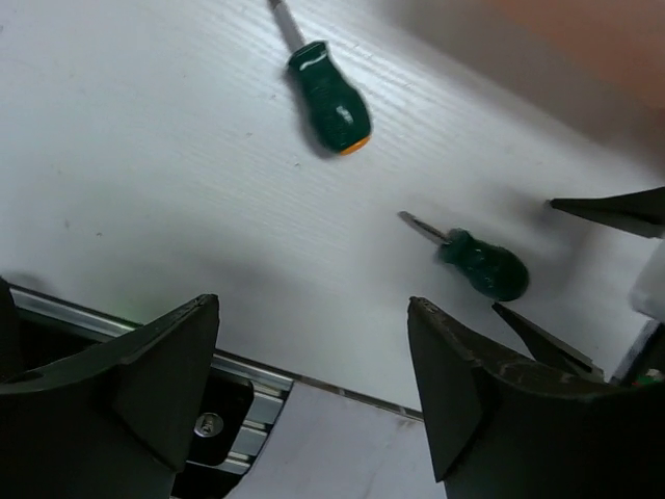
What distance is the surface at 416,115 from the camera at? 0.257 meters.
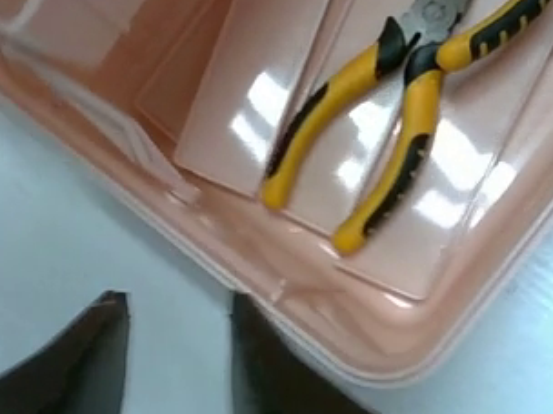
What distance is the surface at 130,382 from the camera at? 0.336 meters.
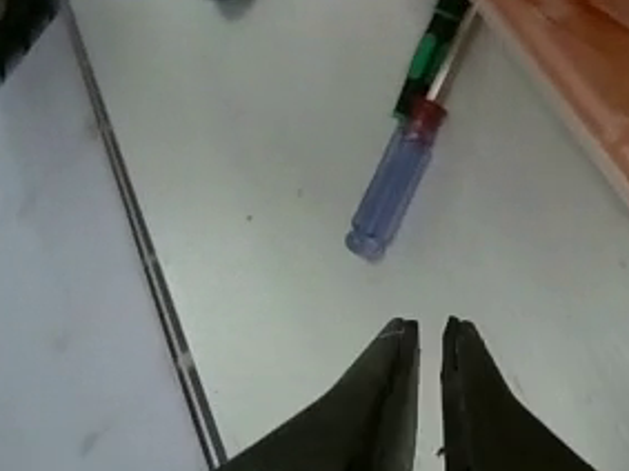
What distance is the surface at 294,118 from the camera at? 0.438 meters.
